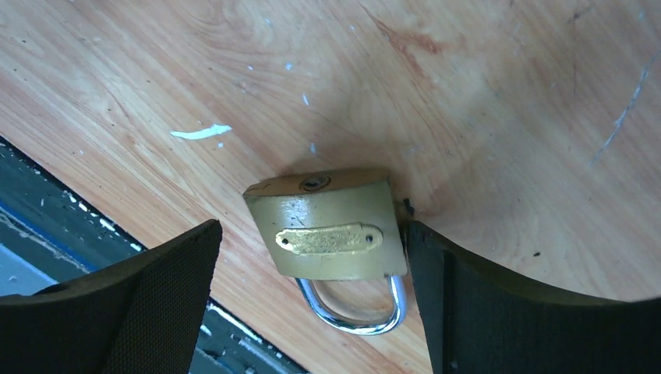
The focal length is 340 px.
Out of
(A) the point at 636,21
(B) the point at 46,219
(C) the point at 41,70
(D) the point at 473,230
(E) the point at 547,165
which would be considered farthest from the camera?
(B) the point at 46,219

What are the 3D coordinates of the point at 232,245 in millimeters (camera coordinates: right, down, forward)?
(-55, 35, 193)

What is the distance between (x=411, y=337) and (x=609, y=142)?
140mm

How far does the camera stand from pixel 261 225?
153 mm

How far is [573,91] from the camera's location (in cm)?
10.4

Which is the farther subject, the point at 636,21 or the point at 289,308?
the point at 289,308

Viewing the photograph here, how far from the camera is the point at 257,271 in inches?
7.90

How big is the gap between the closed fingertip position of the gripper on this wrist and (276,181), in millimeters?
27

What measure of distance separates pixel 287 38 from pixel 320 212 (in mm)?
67

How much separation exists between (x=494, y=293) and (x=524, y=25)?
79mm

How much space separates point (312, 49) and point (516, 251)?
11.7 cm

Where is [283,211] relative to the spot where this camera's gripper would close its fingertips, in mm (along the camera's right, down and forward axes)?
(-13, -8, -6)

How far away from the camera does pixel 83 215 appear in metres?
0.222

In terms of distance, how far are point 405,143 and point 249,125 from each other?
0.220ft

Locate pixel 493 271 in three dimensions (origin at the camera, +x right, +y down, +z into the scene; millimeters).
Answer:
(44, 23, 89)

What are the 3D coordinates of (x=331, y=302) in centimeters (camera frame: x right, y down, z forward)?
(0.3, 6.9, 19.7)

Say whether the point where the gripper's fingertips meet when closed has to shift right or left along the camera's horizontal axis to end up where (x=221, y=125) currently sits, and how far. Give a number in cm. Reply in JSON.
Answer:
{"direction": "left", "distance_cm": 4.1}

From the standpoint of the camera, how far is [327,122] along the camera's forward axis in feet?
0.441

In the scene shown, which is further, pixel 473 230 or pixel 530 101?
pixel 473 230

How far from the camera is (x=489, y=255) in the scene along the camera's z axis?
0.480 feet

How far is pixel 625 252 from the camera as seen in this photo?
0.128 metres

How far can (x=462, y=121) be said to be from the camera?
0.119m

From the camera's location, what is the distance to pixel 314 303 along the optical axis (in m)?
0.190

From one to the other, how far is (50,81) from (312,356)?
8.88 inches

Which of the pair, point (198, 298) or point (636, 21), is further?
point (198, 298)

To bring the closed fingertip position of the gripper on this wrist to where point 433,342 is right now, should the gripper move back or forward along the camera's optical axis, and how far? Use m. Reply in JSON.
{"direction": "back", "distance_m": 0.036}

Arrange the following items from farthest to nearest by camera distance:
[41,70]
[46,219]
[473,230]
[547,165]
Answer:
[46,219]
[41,70]
[473,230]
[547,165]
